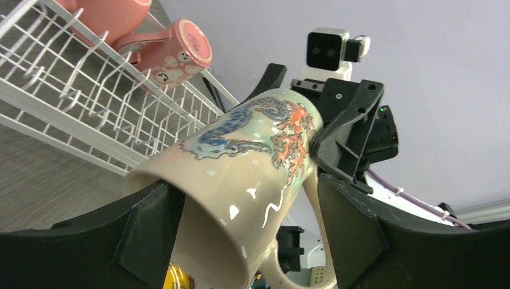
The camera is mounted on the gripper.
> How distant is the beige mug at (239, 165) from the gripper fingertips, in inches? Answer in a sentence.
Right now, the beige mug at (239, 165) is 0.8 in from the gripper tips.
